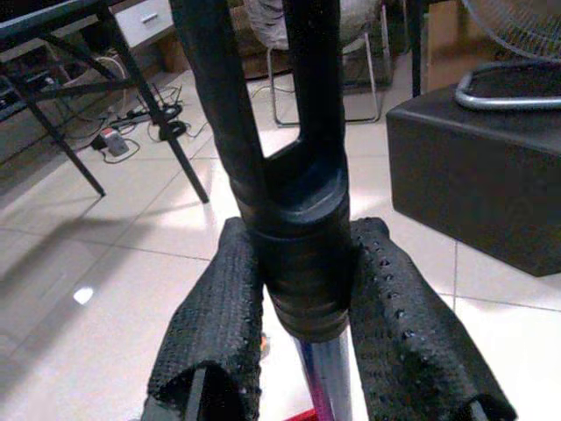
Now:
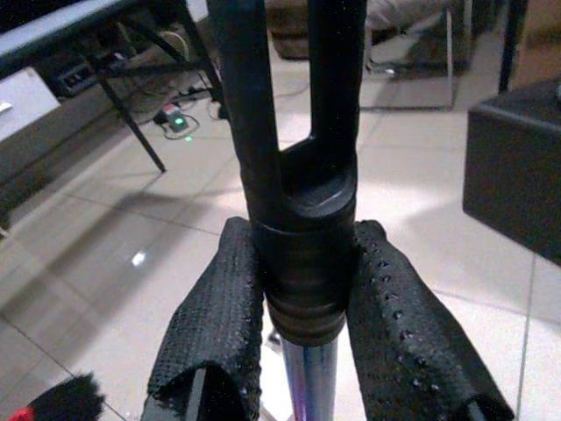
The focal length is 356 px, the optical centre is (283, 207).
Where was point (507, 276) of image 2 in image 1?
[434, 262]
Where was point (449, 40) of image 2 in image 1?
[369, 60]
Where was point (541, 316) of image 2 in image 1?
[465, 295]
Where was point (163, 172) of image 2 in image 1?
[103, 196]
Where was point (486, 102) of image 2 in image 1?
[398, 106]
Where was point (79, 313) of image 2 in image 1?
[9, 350]
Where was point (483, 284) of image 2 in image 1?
hidden
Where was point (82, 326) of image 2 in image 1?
[14, 364]
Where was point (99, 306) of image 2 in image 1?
[34, 340]
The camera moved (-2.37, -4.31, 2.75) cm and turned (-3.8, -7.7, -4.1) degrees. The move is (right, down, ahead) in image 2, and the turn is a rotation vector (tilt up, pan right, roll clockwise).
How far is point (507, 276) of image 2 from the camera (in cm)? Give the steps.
In image 1: (434, 262)
Lens distortion: small
Without the rotation = (434, 262) rotated by (3.8, 7.7, 4.1) degrees = (489, 254)
Disparity in y = 254 - 276 = -22 px
Pixels from centre = 254 - 207 = 47 px
Depth = (focal length * move down - pixels from centre * move ahead) / disparity = (356 * (-4.31) - 47 * 2.75) / (-22) = (-1534.36 - 129.25) / (-22) = -1663.61 / (-22) = 75.6 cm
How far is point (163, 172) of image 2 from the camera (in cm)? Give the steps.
In image 1: (103, 196)
Lens distortion: small
Without the rotation = (103, 196) rotated by (3.8, 7.7, 4.1) degrees = (161, 163)
Disparity in y = 163 - 172 = -9 px, too small to triangulate
Depth: about 151.7 cm
